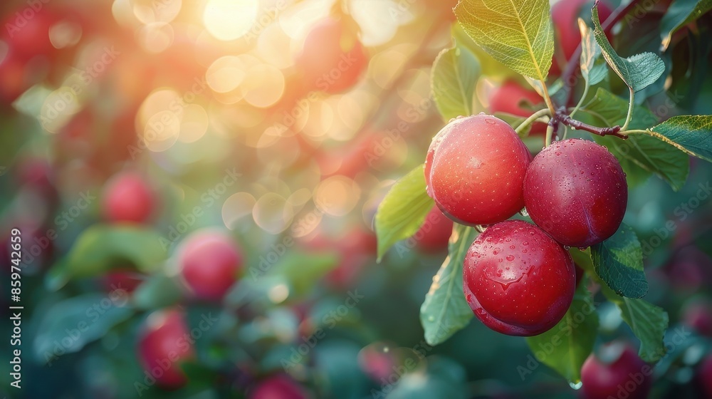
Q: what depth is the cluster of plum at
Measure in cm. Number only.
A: 29.1
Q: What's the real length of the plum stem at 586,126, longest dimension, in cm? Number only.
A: 3.2
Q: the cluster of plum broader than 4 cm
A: yes
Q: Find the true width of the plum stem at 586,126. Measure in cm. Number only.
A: 0.3
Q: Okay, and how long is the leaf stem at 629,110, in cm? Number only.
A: 1.7
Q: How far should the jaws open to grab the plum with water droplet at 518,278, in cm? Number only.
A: 4.7
